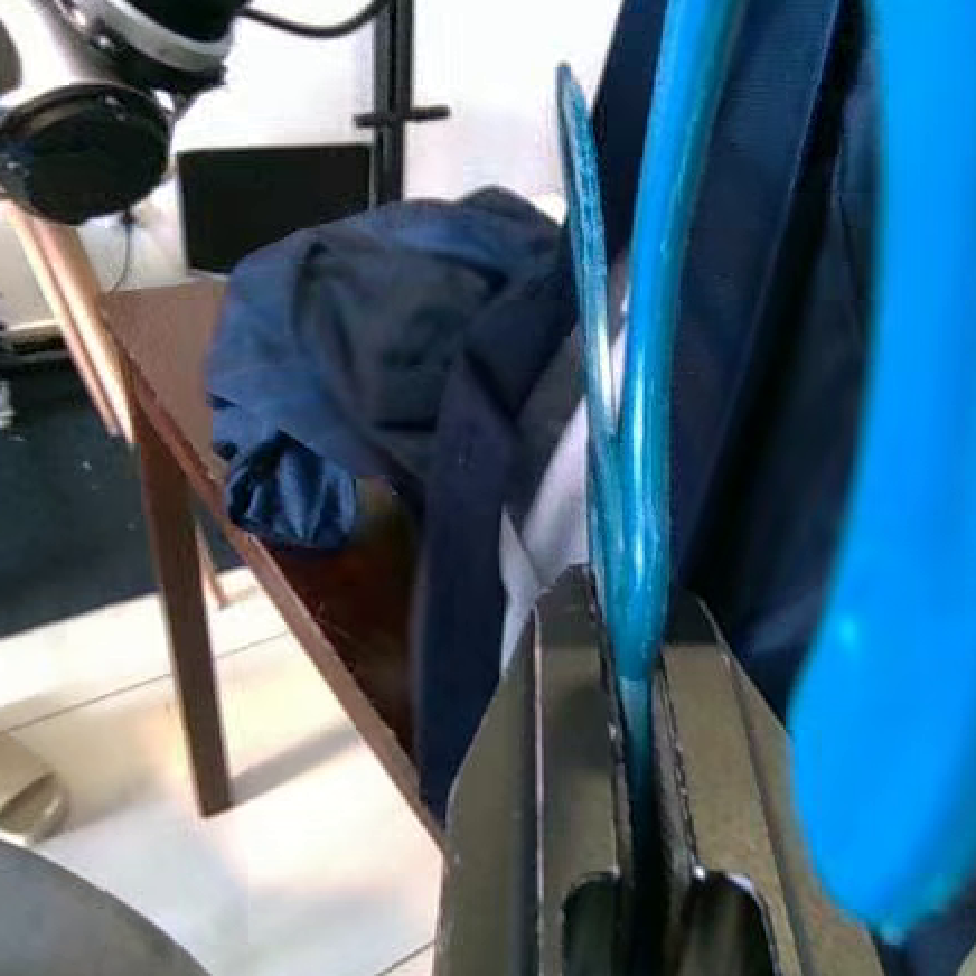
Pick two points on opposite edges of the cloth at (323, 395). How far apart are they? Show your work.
Physical size ≈ 19.1 cm
Edge pixels: (251, 531), (427, 202)
Size in pixels = sqrt((427 - 251)^2 + (531 - 202)^2) = 373 px
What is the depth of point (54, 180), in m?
0.332
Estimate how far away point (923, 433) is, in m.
0.057
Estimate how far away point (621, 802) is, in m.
0.067
